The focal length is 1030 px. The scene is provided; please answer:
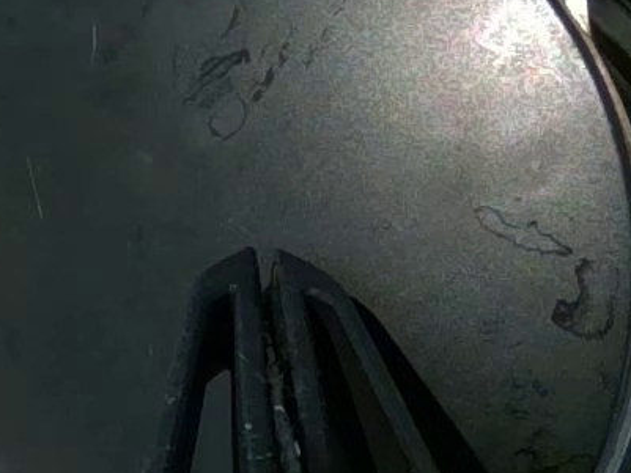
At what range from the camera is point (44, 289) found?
15.4 cm

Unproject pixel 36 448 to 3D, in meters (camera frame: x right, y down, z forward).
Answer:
(-0.043, 0.032, 0.149)

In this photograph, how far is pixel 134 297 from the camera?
145 millimetres

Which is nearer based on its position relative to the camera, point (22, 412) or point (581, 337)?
point (581, 337)

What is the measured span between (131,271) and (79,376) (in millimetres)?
18

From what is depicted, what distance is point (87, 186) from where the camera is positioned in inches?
6.04

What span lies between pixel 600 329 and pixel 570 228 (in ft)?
0.039

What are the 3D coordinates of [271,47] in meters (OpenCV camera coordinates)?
(-0.007, -0.025, 0.142)

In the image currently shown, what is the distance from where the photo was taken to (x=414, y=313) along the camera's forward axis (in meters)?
0.127

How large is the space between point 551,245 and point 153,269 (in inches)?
2.19

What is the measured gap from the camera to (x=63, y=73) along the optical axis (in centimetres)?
16.0

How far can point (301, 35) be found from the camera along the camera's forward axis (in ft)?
0.461

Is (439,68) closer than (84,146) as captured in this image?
Yes

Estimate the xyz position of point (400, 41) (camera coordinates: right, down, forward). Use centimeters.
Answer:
(1.0, -2.4, 13.3)

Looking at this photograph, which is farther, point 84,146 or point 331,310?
point 84,146

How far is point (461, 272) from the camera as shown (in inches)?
4.92

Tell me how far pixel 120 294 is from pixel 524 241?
0.191 feet

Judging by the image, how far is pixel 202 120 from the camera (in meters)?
0.146

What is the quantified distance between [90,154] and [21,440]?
0.149 ft

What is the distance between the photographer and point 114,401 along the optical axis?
143 mm
